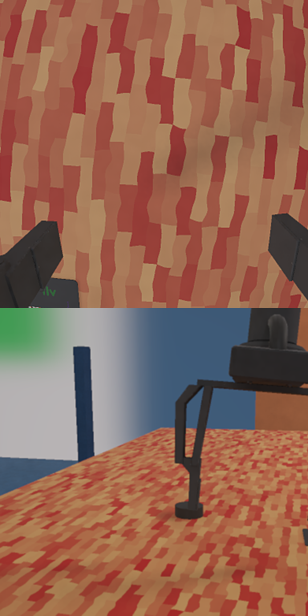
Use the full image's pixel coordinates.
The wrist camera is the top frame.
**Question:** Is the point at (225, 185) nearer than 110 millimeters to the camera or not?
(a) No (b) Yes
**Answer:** a

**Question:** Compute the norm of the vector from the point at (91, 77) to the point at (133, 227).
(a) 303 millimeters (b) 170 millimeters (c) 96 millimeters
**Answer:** c

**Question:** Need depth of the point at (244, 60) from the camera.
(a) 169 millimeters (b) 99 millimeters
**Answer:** a

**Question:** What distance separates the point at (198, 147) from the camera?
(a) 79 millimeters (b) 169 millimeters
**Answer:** b

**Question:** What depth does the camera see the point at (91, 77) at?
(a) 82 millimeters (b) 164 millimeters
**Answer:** b

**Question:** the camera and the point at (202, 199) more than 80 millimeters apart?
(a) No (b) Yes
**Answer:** b

